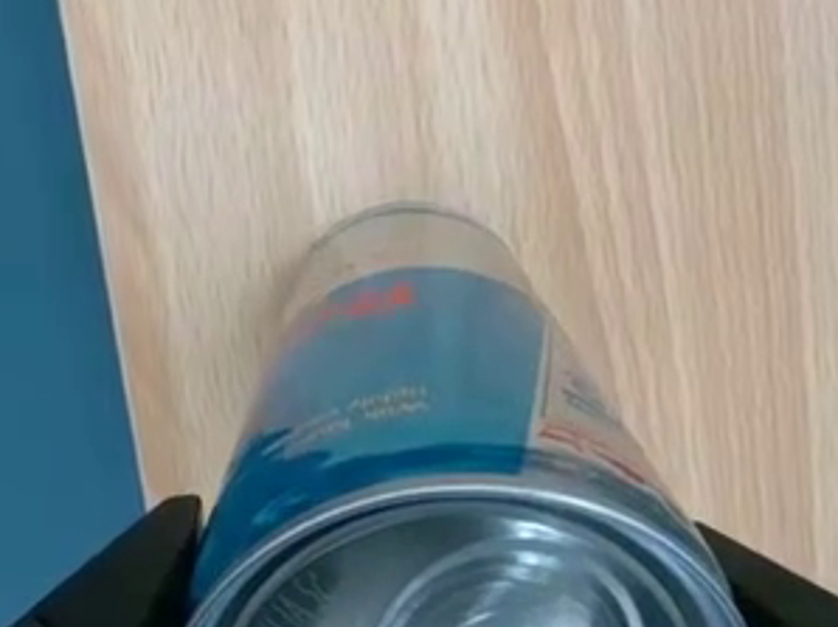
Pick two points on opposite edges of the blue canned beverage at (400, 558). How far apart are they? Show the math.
Actual size ≈ 4.3 cm
Edge pixels: (201, 558), (710, 558)
Size in the image = 710 - 201 = 509 px
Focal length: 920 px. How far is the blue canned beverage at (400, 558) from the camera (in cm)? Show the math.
Depth = focal length · actual size / size in the image = 920 · 4.3 / 509 = 7.8 cm
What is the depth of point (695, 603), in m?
0.08
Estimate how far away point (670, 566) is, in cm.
7.6
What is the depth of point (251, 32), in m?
0.20
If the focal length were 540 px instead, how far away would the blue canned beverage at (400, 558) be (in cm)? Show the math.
Depth = focal length · actual size / size in the image = 540 · 4.3 / 509 = 4.6 cm
